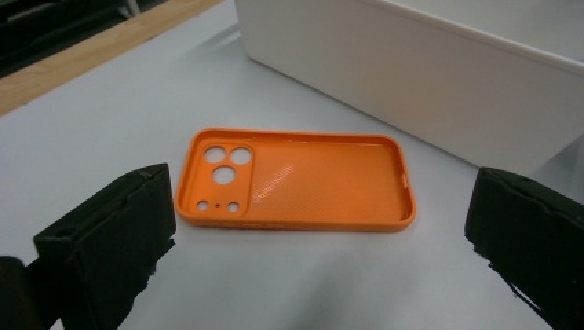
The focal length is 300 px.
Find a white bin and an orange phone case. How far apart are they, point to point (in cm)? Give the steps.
White bin: pixel (441, 76), depth ≈ 18.4 cm
Orange phone case: pixel (296, 180), depth ≈ 21.1 cm
Offset across the image ≈ 11.1 cm
Depth offset = 21.1 - 18.4 = 2.7 cm
Straight-line distance = √(offset across the image² + depth offset²) = √(11.1² + 2.7²) = 11.4 cm
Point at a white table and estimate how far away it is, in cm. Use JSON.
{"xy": [88, 129], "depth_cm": 24.4}
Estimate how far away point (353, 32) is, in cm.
20.1
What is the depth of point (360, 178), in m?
0.213
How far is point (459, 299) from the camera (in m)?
0.166
